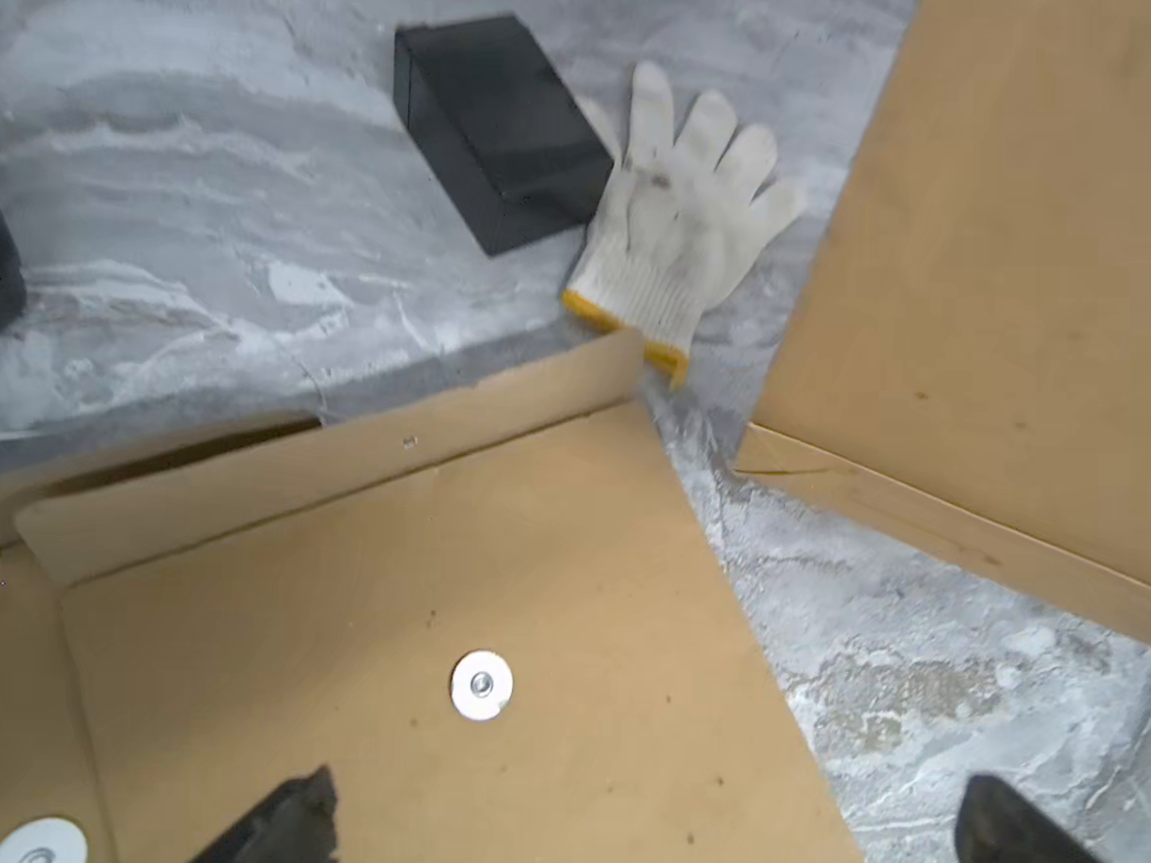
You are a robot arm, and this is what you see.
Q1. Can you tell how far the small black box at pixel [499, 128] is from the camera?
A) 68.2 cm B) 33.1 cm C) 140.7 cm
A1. B

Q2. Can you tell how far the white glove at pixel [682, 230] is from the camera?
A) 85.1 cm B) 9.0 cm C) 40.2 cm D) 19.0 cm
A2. C

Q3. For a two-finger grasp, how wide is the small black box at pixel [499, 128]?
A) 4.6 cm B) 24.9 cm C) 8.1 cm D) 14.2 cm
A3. C

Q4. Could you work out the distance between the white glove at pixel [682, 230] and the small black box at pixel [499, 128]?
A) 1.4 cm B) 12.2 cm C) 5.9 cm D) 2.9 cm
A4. B

